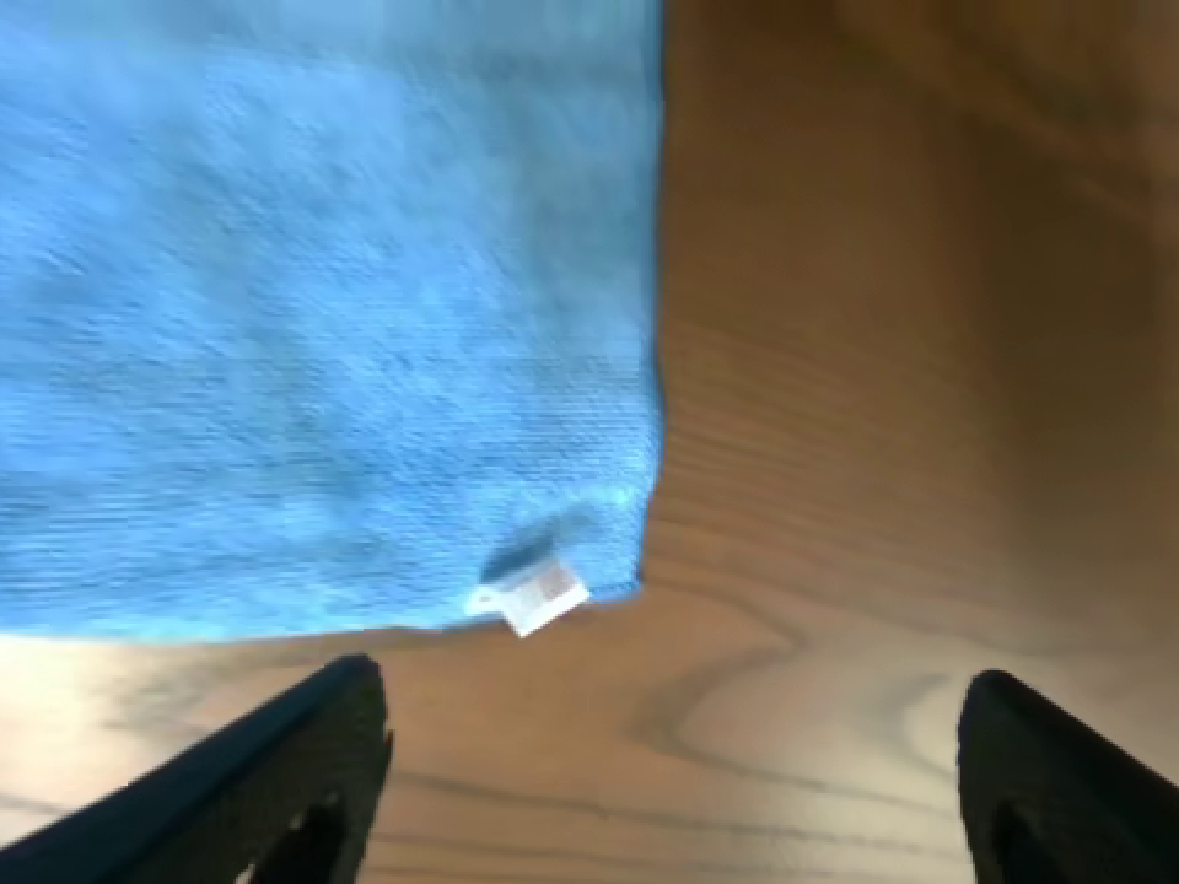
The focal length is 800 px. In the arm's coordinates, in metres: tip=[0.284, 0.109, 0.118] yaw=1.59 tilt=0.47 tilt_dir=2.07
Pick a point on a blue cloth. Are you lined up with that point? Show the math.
Blue cloth: at (259, 293)
Going straight down, the gripper lands at: (468, 472)
Error right in the image ≈ -0.045 m
Error up in the image ≈ 0.048 m
Image right, in the arm's axes = (cos(yaw), sin(yaw)) = (cos(1.59), sin(1.59)) = (-0.019, 1.000)
Image up, in the arm's axes = (-sin(yaw), cos(yaw)) = (-1.000, -0.019)
Move = error right × image right + error up × image up = -0.045 × (-0.019, 1.000) + 0.048 × (-1.000, -0.019) = (-0.047, -0.046) m
Goal = tip + move = (0.284, 0.109) + (-0.047, -0.046) = (0.237, 0.063) m
Distance to move = √((-0.047)² + (-0.046)²) = 0.066 m
Lined up (within 0.02 m)? 0.066 ≥ 0.02, so no
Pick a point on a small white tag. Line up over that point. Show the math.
Small white tag: at (531, 597)
Going straight down, the gripper lands at: (468, 472)
Error right in the image ≈ 0.013 m
Error up in the image ≈ -0.033 m
Image right, in the arm's axes = (cos(yaw), sin(yaw)) = (cos(1.59), sin(1.59)) = (-0.019, 1.000)
Image up, in the arm's axes = (-sin(yaw), cos(yaw)) = (-1.000, -0.019)
Move = error right × image right + error up × image up = 0.013 × (-0.019, 1.000) + (-0.033) × (-1.000, -0.019) = (0.033, 0.014) m
Goal = tip + move = (0.284, 0.109) + (0.033, 0.014) = (0.317, 0.123) m
Distance to move = √(0.033² + 0.014²) = 0.036 m
Already lined up (within 0.02 m)? 0.036 ≥ 0.02, so no
